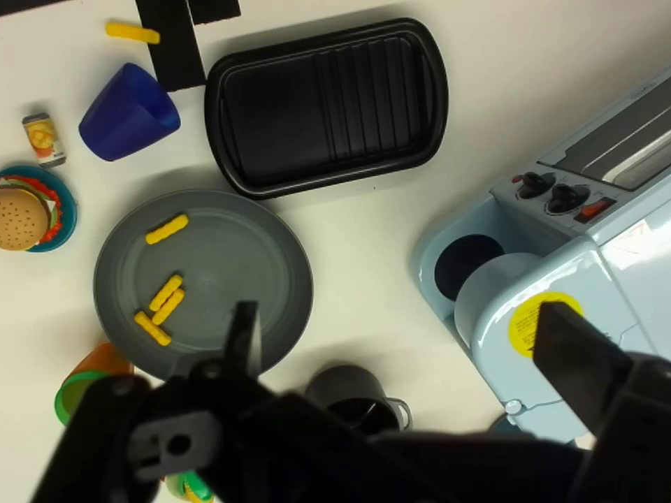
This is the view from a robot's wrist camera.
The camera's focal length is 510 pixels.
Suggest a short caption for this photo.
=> A robot gripper hovers over a white table set with toy food, dishes and a light blue kitchen appliance.
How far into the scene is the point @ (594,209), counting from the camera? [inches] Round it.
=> The depth is 18 in.
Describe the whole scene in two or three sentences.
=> A white tabletop is seen from above, with a grey plate holding some small yellow sticks, a black rectangular tray, a blue cup, a toy burger on a small teal plate and a dark mug. A light blue appliance with dark knobs stands on the right. Dark, blurry gripper parts cover much of the bottom of the view.
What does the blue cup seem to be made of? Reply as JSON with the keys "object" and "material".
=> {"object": "blue cup", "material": "plastic"}
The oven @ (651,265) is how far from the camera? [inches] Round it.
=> It's roughly 18 in from the lens.
